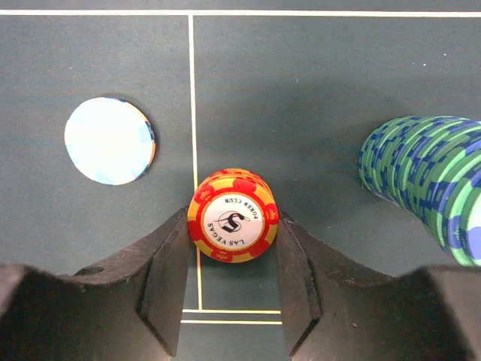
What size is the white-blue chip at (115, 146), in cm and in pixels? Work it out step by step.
True size ≈ 4.0 cm
Opposite edges: (77, 108), (142, 173)
Size in the image = √((142 - 77)² + (173 - 108)²) = 92 px
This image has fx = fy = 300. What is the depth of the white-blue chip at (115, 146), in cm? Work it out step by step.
Distance = focal length × true size / size in the image = 300 × 4.0 / 92 = 13.0 cm
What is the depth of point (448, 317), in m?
0.03
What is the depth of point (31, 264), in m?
0.16
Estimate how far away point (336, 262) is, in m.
0.08
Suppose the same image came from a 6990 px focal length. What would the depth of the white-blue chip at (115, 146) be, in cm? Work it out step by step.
Distance = focal length × true size / size in the image = 6990 × 4.0 / 92 = 303.9 cm
